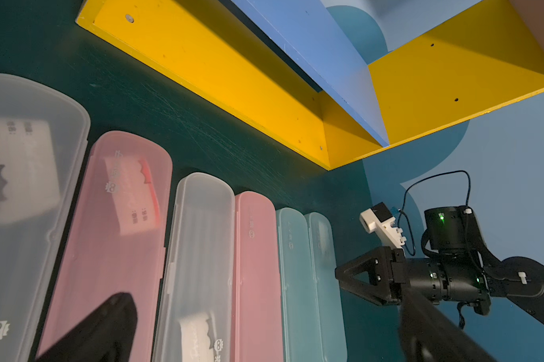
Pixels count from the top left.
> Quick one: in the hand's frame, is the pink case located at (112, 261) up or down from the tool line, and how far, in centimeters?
8.8 centimeters down
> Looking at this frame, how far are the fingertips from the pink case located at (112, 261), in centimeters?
about 17.9 centimeters
